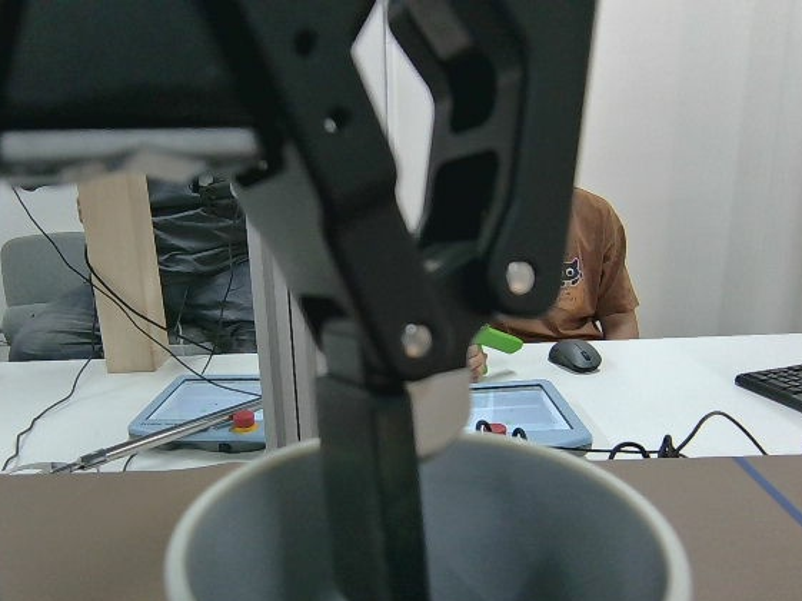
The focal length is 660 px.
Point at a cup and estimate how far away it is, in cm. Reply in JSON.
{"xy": [559, 571], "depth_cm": 13.8}
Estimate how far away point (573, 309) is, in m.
1.496
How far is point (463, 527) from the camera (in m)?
0.148
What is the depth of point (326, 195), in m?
0.098
